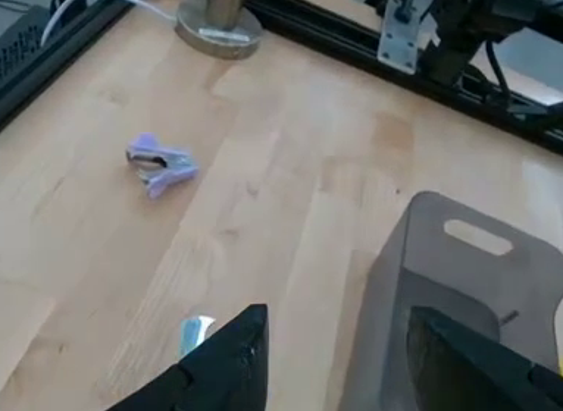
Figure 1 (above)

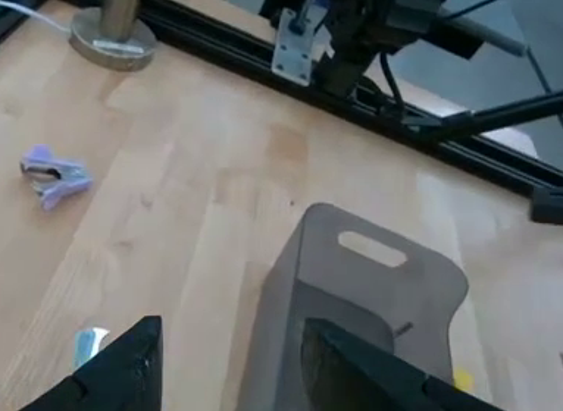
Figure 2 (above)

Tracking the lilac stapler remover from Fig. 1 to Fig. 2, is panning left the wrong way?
no
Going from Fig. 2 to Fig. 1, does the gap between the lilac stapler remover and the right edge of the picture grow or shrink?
shrink
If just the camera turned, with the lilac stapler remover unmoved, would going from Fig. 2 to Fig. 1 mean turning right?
no
